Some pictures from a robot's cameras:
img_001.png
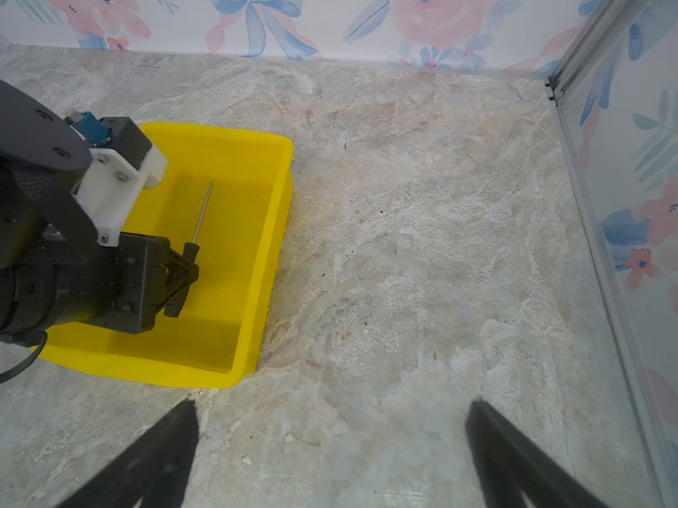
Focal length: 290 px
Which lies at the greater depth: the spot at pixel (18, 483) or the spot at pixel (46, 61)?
The spot at pixel (46, 61).

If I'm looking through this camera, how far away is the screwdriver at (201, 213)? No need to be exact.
About 36 cm.

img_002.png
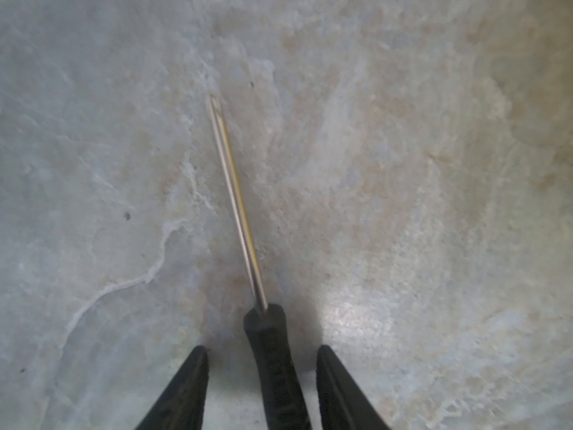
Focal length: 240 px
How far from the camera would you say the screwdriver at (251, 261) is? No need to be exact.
About 9 cm.

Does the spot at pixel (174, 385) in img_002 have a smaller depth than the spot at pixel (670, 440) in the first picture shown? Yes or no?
Yes.

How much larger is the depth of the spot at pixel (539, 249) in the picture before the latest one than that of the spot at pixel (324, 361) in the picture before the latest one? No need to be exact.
About 5 cm.

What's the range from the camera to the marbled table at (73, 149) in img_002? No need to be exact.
About 8 cm.

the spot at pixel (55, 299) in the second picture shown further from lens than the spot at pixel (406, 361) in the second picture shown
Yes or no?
No.

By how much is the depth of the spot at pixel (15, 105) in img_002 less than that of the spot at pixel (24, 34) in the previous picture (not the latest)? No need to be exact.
42 cm.

